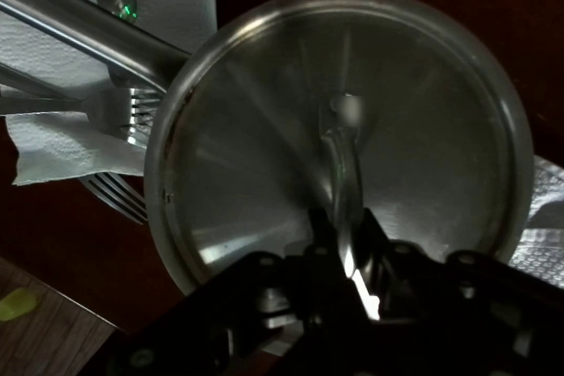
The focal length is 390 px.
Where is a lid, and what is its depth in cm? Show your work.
Position in the image: (237, 172)
Edges: (147, 156), (524, 116)
Apparent size = √((524 − 147)² + (156 − 116)²) = 379 px
Real size ≈ 17.5 cm
Depth = focal length × real size ÷ apparent size = 390 × 17.5 ÷ 379 = 18.0 cm
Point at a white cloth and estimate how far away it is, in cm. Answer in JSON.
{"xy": [66, 151], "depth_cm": 27.5}
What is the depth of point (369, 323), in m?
0.087
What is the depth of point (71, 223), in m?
0.296
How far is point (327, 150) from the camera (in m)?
0.176
